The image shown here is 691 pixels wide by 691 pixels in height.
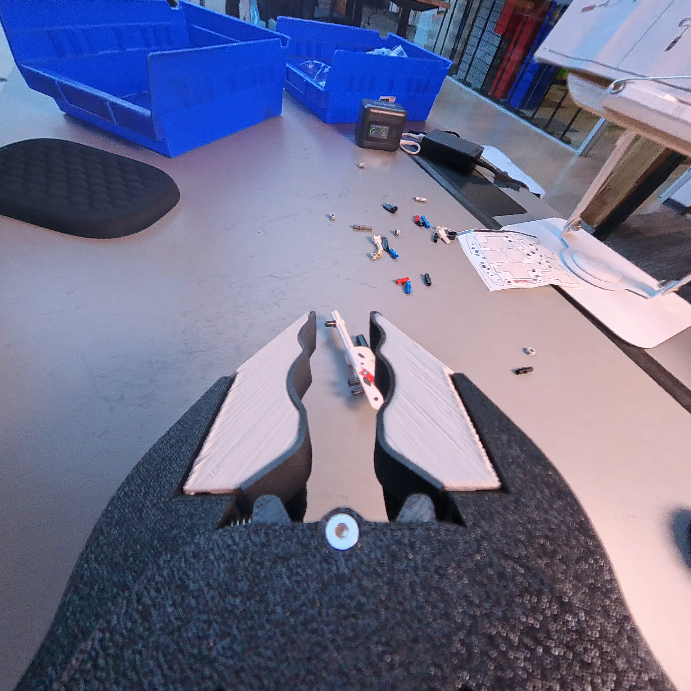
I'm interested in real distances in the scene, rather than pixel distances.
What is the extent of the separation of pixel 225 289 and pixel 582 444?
0.325 m

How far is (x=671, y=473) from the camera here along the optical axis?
22.7 cm

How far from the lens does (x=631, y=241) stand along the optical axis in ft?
6.828

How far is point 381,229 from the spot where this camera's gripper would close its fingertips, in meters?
0.255

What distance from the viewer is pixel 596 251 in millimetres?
409

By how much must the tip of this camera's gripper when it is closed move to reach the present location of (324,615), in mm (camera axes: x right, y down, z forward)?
(-3, 54, -110)

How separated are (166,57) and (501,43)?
5.535 m

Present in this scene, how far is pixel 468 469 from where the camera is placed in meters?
0.067

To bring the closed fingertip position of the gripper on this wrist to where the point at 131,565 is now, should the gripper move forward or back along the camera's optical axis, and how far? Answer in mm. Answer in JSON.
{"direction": "back", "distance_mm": 102}

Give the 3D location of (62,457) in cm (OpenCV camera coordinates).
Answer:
(-16.3, 6.5, 16.7)

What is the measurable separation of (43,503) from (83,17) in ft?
1.944

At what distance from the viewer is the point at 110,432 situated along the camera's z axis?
179 mm

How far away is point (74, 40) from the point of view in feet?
1.257

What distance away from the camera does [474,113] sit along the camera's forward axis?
3.431 m

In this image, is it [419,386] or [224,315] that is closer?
[419,386]

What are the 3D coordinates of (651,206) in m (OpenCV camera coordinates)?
(2.692, -1.228, 2.553)

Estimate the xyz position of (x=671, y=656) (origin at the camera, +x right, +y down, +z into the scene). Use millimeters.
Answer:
(179, 170, 159)

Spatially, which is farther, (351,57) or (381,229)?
(351,57)

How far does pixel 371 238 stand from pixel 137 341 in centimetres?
26.2

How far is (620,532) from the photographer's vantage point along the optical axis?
19.4 centimetres

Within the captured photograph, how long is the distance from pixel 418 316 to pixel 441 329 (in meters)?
0.025

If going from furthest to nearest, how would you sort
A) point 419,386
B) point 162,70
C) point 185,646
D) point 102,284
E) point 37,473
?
1. point 162,70
2. point 102,284
3. point 37,473
4. point 419,386
5. point 185,646

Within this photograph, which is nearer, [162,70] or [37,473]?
[37,473]

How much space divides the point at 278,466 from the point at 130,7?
694 millimetres

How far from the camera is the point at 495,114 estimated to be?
3.523m

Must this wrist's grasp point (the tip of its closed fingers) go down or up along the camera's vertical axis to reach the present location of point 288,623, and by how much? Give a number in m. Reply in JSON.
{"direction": "down", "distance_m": 0.054}

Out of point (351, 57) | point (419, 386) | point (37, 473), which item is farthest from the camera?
point (351, 57)
